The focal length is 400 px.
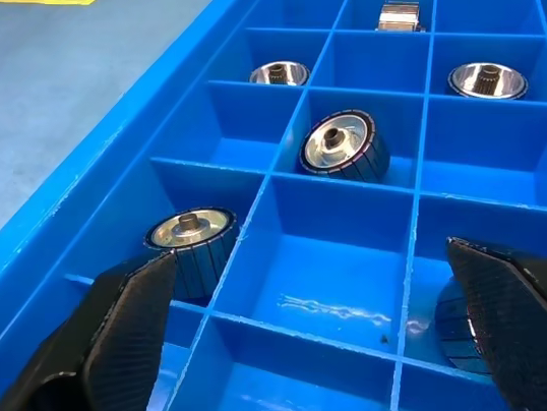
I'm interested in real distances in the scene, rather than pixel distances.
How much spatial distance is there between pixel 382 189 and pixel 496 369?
0.256 ft

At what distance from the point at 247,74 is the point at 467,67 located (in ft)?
0.38

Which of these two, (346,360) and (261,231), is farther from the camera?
(261,231)

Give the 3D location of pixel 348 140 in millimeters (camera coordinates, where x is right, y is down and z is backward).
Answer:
(33, -28, -176)

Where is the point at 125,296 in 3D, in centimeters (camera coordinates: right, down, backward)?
(-2.7, 1.7, -7.3)

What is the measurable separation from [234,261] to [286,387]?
4.7 centimetres

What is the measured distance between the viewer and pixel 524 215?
135 mm

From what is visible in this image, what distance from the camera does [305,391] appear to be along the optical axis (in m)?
0.14

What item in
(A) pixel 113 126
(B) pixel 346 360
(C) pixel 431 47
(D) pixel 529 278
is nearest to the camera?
(D) pixel 529 278

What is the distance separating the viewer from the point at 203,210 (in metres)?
0.17

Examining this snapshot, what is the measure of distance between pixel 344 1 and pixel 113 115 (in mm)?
148

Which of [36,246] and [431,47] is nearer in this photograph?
[36,246]

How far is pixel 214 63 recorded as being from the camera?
201mm

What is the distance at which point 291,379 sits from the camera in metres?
0.14

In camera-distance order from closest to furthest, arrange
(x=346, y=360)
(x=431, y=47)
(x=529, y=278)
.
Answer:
1. (x=529, y=278)
2. (x=346, y=360)
3. (x=431, y=47)

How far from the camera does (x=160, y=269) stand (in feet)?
0.30

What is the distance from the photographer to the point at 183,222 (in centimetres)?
16.1

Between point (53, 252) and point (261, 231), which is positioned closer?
point (53, 252)

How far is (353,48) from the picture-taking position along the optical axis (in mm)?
214

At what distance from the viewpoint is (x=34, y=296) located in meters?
0.12

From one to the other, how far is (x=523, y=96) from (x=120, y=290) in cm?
19.6

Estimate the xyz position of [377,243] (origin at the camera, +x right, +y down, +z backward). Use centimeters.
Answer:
(4.4, 1.6, -17.2)

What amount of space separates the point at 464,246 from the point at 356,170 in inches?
3.17
